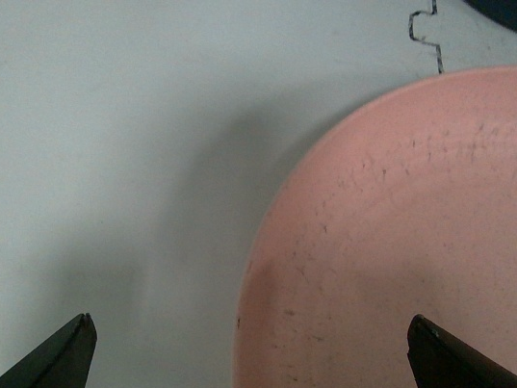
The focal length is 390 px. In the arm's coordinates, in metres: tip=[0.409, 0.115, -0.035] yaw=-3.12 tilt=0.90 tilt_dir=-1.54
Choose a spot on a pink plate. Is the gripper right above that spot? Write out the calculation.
Pink plate: pixel (389, 226)
Where the gripper would land: (237, 326)
Error right in the picture ≈ 0.063 m
Error up in the picture ≈ 0.043 m
Picture right, in the arm's axes = (cos(yaw), sin(yaw)) = (cos(-3.12), sin(-3.12)) = (-1.000, -0.022)
Picture up, in the arm's axes = (-sin(yaw), cos(yaw)) = (0.022, -1.000)
Move = error right × picture right + error up × picture up = 0.063 × (-1.000, -0.022) + 0.043 × (0.022, -1.000) = (-0.062, -0.044) m
Goal = tip + move = (0.409, 0.115) + (-0.062, -0.044) = (0.347, 0.071) m
Length of the move = √((-0.062)² + (-0.044)²) = 0.076 m
Lined up (within 0.02 m)? 0.076 ≥ 0.02, so no
